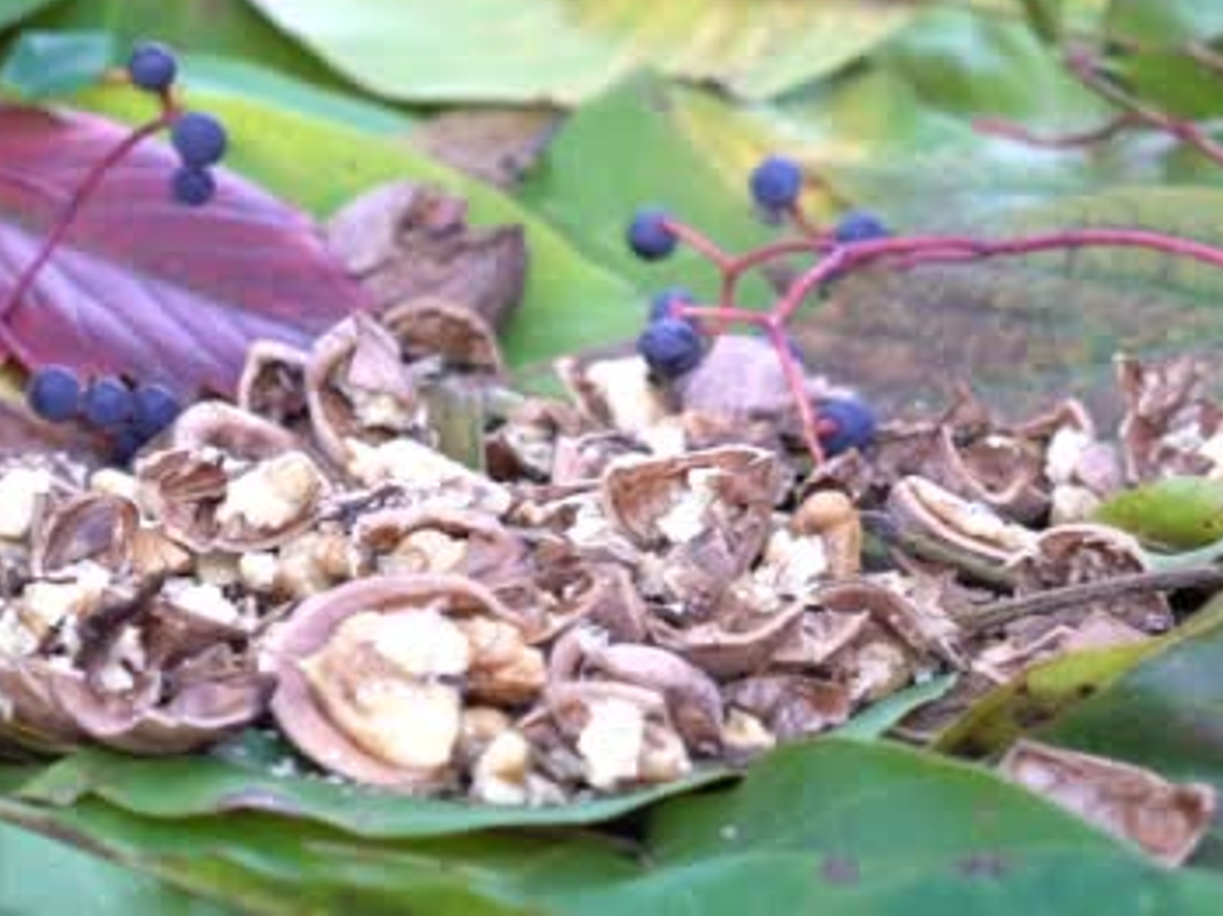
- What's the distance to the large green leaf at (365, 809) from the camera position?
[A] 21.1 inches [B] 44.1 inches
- [A] 21.1 inches
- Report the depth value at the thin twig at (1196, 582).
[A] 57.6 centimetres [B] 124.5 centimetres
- [A] 57.6 centimetres
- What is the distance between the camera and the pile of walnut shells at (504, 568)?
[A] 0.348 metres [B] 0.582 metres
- [B] 0.582 metres
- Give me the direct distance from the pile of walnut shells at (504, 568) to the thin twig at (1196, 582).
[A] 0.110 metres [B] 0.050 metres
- [A] 0.110 metres
